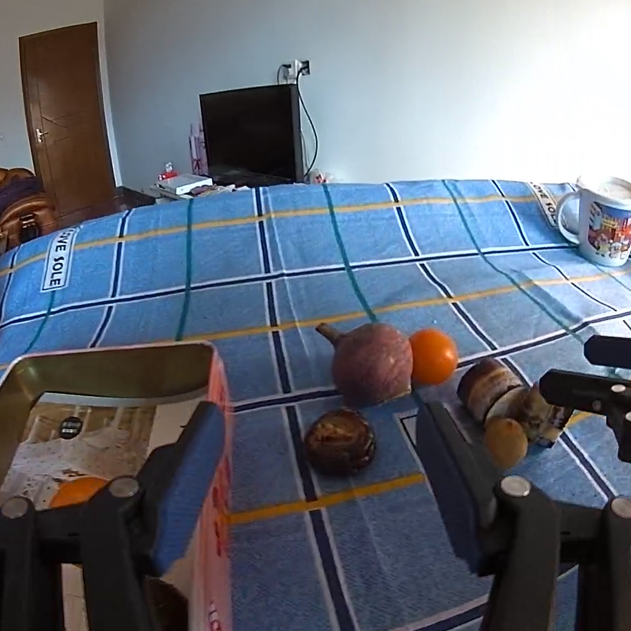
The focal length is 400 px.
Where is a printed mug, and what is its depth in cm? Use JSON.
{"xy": [611, 200], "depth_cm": 34.5}
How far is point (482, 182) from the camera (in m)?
0.466
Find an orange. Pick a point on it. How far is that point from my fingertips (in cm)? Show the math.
Where the fingertips would meet: at (317, 412), depth ≈ 13.1 cm
Orange: at (435, 355), depth ≈ 23.6 cm
Forward = object depth − fingertip depth = 23.6 − 13.1 = 10.5 cm
Right of the fingertips ≈ 7.3 cm
Down from the fingertips ≈ -0.6 cm
Distance = √(forward² + right² + down²) = √(10.5² + 7.3² + (-0.6)²) = 12.8 cm
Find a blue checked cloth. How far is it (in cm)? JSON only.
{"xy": [356, 602], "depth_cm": 13.0}
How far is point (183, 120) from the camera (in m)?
2.434
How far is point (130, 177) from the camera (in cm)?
359.7
